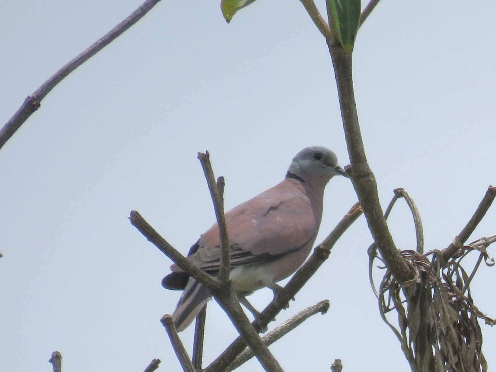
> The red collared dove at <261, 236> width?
7.3 centimeters
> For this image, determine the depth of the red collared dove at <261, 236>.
95.0 centimeters
